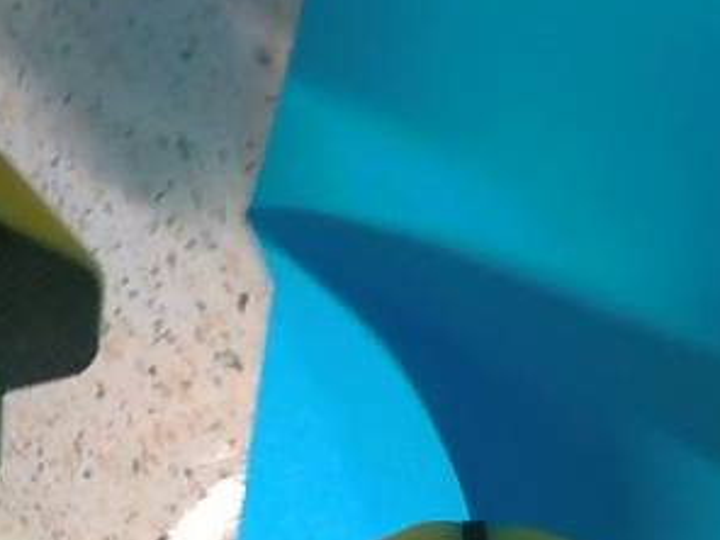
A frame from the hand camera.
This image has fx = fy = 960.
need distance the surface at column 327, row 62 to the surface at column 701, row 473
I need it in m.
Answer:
Looks like 0.080 metres.
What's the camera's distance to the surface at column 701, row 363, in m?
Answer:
Close to 0.111 metres.
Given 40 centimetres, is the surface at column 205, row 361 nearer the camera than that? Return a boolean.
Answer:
true
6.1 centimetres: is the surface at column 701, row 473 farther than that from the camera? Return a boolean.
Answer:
true
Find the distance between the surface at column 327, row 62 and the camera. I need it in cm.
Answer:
Approximately 14.5 centimetres.
